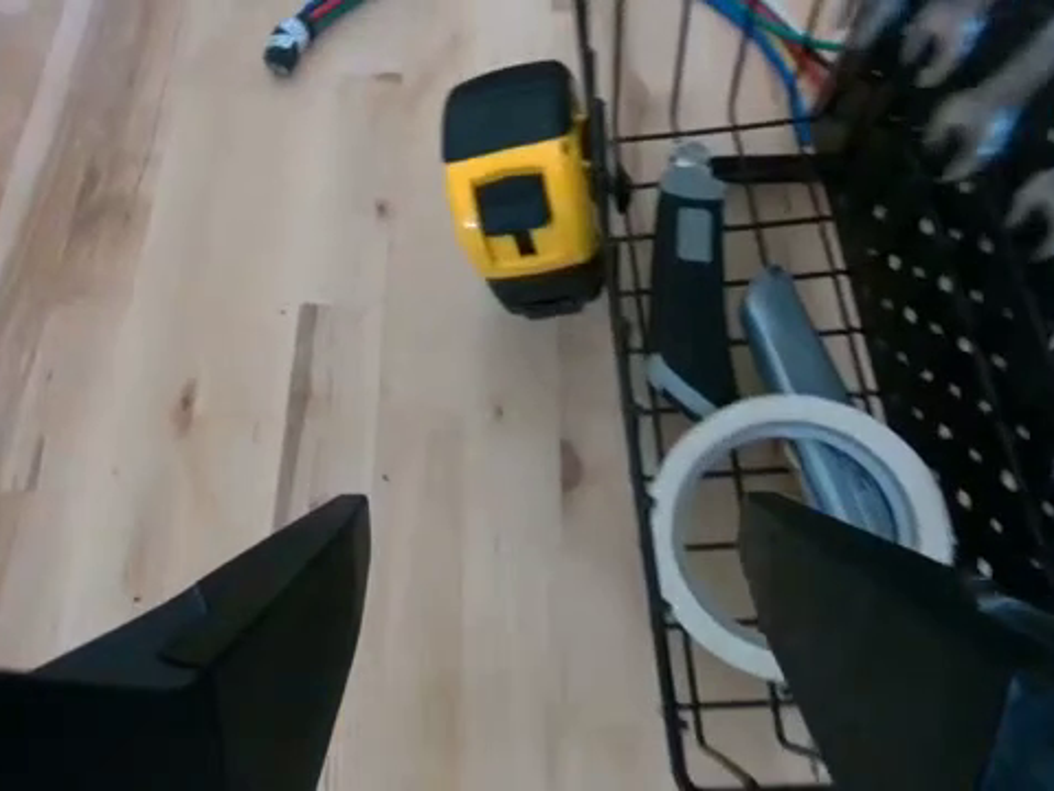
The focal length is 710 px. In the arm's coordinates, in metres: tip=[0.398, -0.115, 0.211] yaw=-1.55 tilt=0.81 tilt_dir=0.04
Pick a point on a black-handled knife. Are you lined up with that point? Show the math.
Black-handled knife: at (681, 262)
Spot straight below the gripper: (525, 660)
Offset right in the image ≈ 0.069 m
Offset up in the image ≈ 0.154 m
Image right, in the arm's axes = (cos(yaw), sin(yaw)) = (cos(-1.55), sin(-1.55)) = (0.021, -1.000)
Image up, in the arm's axes = (-sin(yaw), cos(yaw)) = (1.000, 0.021)
Move = offset right * image right + offset up * image up = 0.069 * (0.021, -1.000) + 0.154 * (1.000, 0.021) = (0.155, -0.066) m
New position = tip + move = (0.398, -0.115) + (0.155, -0.066) = (0.553, -0.181) m
Length of the move = sqrt(0.155^2 + (-0.066)^2) = 0.168 m
Lined up (within 0.02 m)? 0.168 >= 0.02, so no
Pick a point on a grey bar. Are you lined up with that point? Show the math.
Grey bar: at (798, 350)
Spot straight below the gripper: (525, 660)
Offset right in the image ≈ 0.112 m
Offset up in the image ≈ 0.113 m
Image right, in the arm's axes = (cos(yaw), sin(yaw)) = (cos(-1.55), sin(-1.55)) = (0.021, -1.000)
Image up, in the arm's axes = (-sin(yaw), cos(yaw)) = (1.000, 0.021)
Move = offset right * image right + offset up * image up = 0.112 * (0.021, -1.000) + 0.113 * (1.000, 0.021) = (0.115, -0.110) m
New position = tip + move = (0.398, -0.115) + (0.115, -0.110) = (0.513, -0.225) m
Length of the move = sqrt(0.115^2 + (-0.110)^2) = 0.159 m
Lined up (within 0.02 m)? 0.159 >= 0.02, so no
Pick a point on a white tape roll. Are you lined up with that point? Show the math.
White tape roll: at (670, 521)
Spot straight below the gripper: (525, 660)
Offset right in the image ≈ 0.053 m
Offset up in the image ≈ 0.042 m
Image right, in the arm's axes = (cos(yaw), sin(yaw)) = (cos(-1.55), sin(-1.55)) = (0.021, -1.000)
Image up, in the arm's axes = (-sin(yaw), cos(yaw)) = (1.000, 0.021)
Move = offset right * image right + offset up * image up = 0.053 * (0.021, -1.000) + 0.042 * (1.000, 0.021) = (0.043, -0.052) m
New position = tip + move = (0.398, -0.115) + (0.043, -0.052) = (0.441, -0.167) m
Length of the move = sqrt(0.043^2 + (-0.052)^2) = 0.067 m
Lined up (within 0.02 m)? 0.067 >= 0.02, so no
